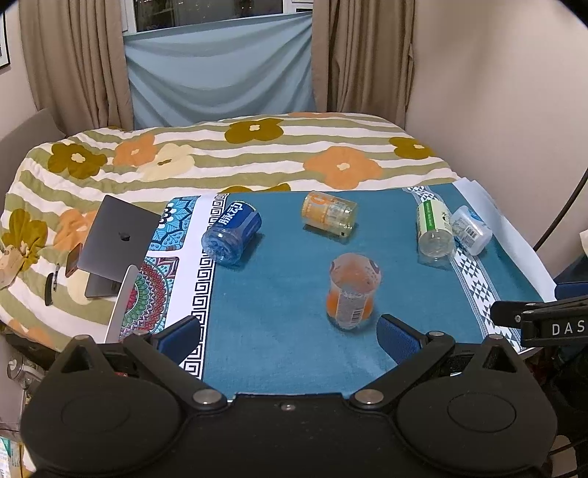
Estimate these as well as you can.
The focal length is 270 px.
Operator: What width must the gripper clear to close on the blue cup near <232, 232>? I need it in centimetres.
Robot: The blue cup near <232, 232> measures 6 centimetres across.
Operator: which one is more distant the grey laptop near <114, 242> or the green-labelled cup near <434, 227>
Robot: Of the grey laptop near <114, 242> and the green-labelled cup near <434, 227>, the one with the larger depth is the grey laptop.
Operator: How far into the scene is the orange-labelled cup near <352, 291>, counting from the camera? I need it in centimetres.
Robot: The orange-labelled cup near <352, 291> has a depth from the camera of 28 centimetres.
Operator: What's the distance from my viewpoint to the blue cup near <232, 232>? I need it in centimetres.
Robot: The depth of the blue cup near <232, 232> is 38 centimetres.
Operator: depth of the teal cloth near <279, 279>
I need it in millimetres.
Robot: Looking through the camera, the teal cloth near <279, 279> is about 394 millimetres away.
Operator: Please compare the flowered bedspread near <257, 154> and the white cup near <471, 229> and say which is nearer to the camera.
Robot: Between the flowered bedspread near <257, 154> and the white cup near <471, 229>, the one that comes first in depth is the white cup.
